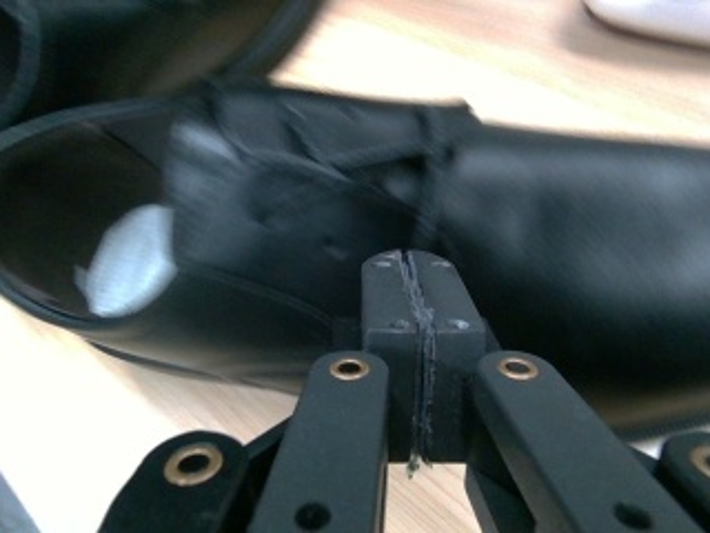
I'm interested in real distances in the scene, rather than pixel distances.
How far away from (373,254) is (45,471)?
0.667 feet

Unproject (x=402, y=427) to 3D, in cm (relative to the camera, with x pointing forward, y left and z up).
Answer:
(8.3, -0.8, -2.8)

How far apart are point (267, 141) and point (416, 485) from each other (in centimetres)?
13.3

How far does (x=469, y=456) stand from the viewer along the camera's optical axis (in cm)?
8.0

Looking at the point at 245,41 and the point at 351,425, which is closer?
the point at 351,425

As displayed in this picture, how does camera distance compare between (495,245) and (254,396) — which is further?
(254,396)

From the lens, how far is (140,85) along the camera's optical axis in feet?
0.70

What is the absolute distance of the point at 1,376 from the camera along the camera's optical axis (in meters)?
0.24

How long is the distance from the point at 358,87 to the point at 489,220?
172 mm

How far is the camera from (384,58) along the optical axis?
0.25m

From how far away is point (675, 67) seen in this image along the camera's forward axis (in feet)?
0.66

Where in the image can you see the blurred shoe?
[518,300]

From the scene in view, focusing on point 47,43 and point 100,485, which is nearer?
point 47,43

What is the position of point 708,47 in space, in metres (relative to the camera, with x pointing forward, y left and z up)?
(0.200, -0.150, 0.093)

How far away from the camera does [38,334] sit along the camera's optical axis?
24.6 cm

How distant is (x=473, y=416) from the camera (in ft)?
0.25

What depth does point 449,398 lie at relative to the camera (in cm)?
8.1

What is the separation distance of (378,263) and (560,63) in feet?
0.58
